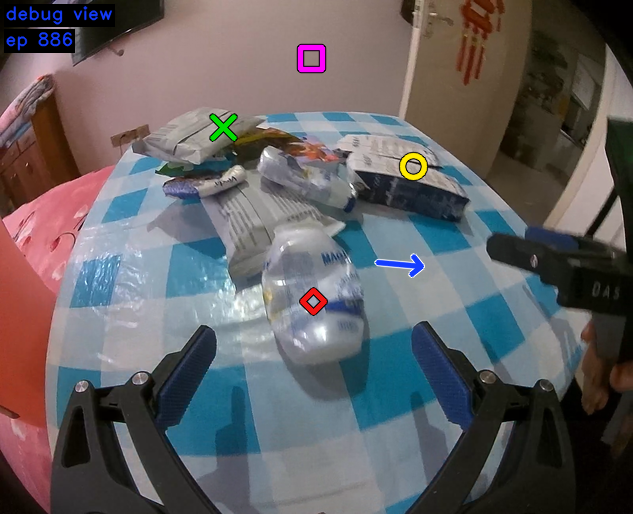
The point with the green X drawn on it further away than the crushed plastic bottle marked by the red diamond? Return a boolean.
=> true
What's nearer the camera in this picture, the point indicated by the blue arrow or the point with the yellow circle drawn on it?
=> It's the point indicated by the blue arrow.
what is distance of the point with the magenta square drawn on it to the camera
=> Roughly 1008 mm from the viewpoint.
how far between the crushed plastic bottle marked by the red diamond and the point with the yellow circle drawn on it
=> Somewhere around 203 mm.
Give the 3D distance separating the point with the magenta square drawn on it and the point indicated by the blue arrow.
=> approx 1377 mm
